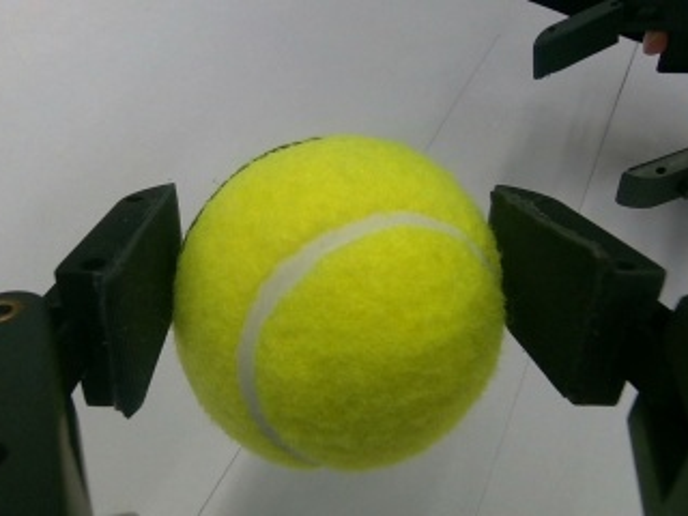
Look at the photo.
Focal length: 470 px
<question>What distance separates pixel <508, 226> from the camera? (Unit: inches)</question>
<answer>4</answer>
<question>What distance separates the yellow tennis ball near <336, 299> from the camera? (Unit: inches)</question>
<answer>3</answer>
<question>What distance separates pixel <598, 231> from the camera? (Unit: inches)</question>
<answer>4</answer>
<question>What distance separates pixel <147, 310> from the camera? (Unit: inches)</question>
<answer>3</answer>
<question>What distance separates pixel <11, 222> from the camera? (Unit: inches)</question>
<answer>8</answer>
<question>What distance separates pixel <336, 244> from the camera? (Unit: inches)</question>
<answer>3</answer>
